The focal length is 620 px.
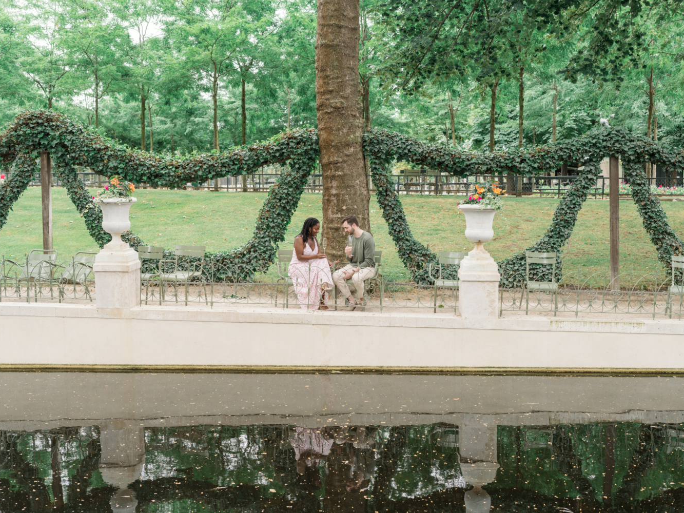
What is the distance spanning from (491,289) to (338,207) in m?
3.50

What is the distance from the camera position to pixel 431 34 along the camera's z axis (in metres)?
13.6

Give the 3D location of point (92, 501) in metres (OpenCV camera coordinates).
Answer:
(-2.10, 2.06, 5.17)

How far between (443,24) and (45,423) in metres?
10.9

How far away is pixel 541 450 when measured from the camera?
20.7 ft

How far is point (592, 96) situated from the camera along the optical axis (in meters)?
24.1

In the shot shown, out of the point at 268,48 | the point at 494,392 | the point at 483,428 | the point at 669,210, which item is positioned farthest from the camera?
the point at 268,48

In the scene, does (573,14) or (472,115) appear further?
(472,115)

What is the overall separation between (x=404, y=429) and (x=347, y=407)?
91 cm

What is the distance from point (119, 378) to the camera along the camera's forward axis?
342 inches

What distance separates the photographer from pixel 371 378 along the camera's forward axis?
28.3 ft

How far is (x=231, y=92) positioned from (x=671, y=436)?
3402 centimetres

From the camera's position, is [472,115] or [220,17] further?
[472,115]

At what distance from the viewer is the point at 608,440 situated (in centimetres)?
653

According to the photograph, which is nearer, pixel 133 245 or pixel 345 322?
pixel 345 322

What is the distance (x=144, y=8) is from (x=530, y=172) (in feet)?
77.0

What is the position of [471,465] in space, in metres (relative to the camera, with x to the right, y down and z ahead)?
(1.24, 2.01, 5.95)

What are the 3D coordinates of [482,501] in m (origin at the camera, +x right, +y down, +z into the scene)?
(1.19, 2.07, 5.22)

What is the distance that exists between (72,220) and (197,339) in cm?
1430

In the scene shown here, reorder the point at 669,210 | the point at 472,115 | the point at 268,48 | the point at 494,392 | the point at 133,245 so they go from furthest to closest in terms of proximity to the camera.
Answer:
the point at 472,115, the point at 268,48, the point at 669,210, the point at 133,245, the point at 494,392

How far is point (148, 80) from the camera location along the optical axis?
27.5 meters

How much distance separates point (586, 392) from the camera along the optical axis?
8091mm

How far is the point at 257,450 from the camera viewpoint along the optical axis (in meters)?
6.22
